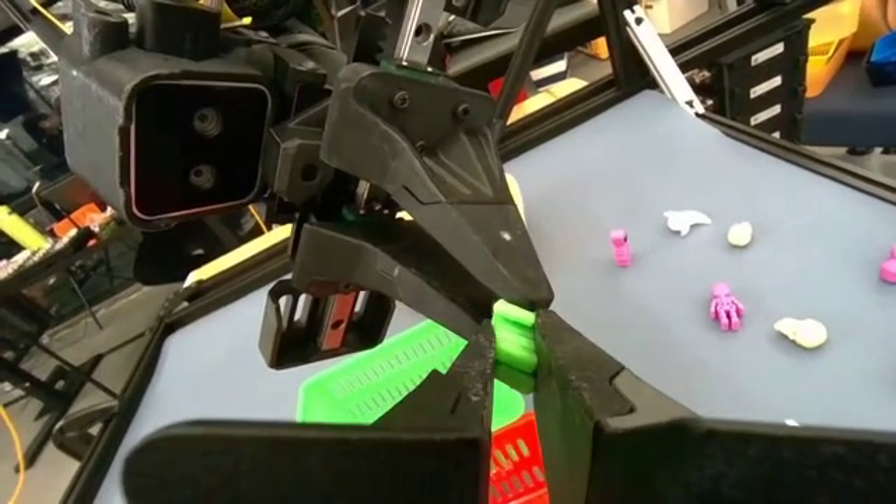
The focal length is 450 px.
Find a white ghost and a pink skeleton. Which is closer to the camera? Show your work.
White ghost: at (682, 219), depth ≈ 38.4 cm
Pink skeleton: at (725, 308), depth ≈ 29.9 cm
Compare the depths: 29.9 < 38.4
Answer: pink skeleton
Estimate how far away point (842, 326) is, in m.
0.270
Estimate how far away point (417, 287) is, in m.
0.134
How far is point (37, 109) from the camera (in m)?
2.856
